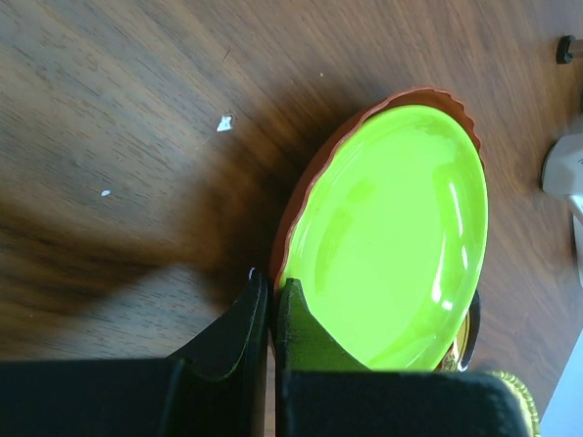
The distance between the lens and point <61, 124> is 5 inches.
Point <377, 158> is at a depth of 7 inches.
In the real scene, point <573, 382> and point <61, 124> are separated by 38 inches, point to point.
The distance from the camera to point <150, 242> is 6 inches.
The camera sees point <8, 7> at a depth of 4 inches.
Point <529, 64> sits 12 inches from the camera.
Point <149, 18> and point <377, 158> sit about 4 inches from each other.
